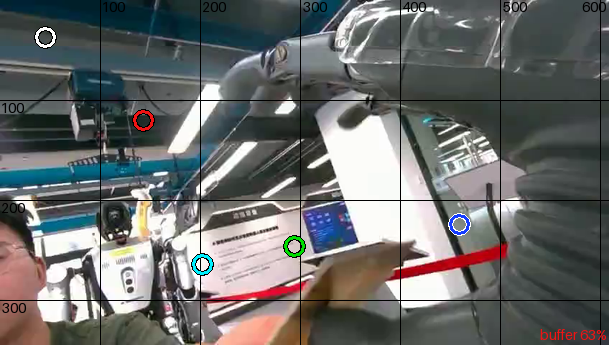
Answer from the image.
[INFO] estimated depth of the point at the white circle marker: 6.1 feet.
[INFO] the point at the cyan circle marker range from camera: 20.5 feet.
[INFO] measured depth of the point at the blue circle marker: 12.3 feet.
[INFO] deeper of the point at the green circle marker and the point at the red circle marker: The point at the green circle marker.
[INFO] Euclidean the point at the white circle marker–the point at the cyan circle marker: 17.0 feet.
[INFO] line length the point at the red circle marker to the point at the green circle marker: 17.2 feet.
